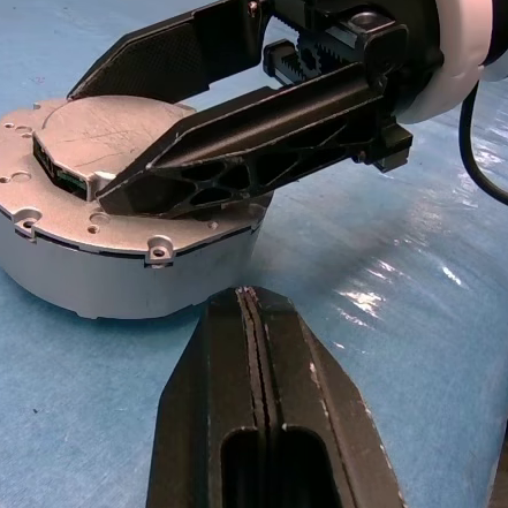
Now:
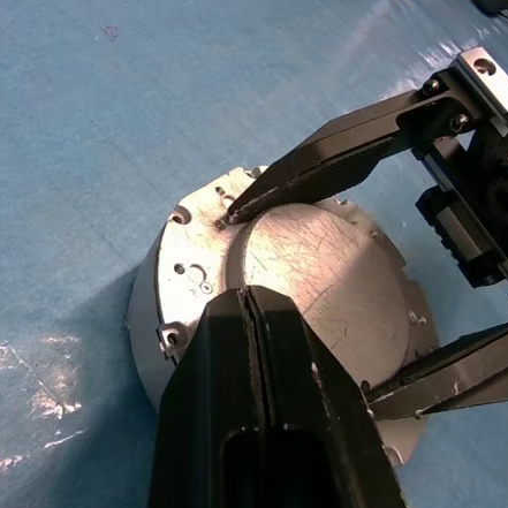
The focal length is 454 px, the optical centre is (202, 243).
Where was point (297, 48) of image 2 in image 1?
hidden
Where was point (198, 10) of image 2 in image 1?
hidden
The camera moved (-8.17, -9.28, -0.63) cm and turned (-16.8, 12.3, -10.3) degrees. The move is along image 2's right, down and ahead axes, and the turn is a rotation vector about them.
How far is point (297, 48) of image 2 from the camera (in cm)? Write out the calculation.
Match in image 1: hidden, so can't triangulate
Estimated depth ≈ 29.0 cm
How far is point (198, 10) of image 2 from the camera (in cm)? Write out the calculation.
Match in image 1: hidden, so can't triangulate
Estimated depth ≈ 25.2 cm
